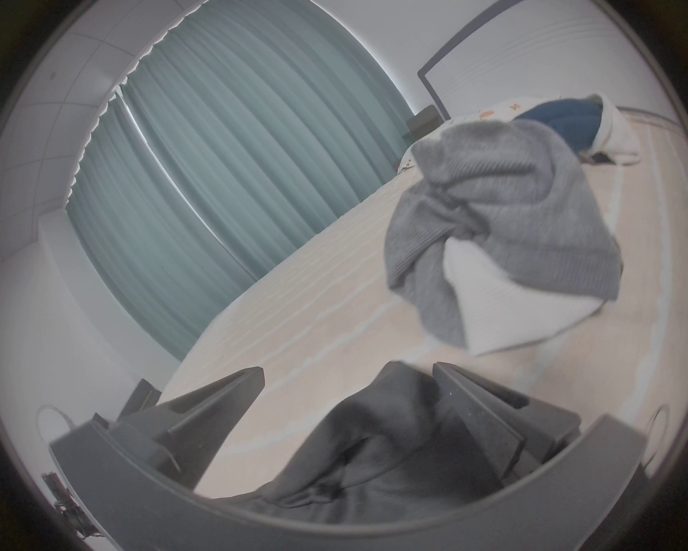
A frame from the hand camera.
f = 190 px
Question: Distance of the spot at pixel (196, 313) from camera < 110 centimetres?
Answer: no

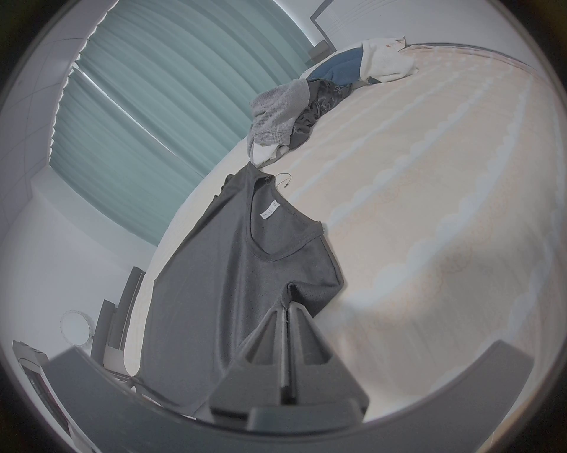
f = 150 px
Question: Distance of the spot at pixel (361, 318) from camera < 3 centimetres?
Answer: no

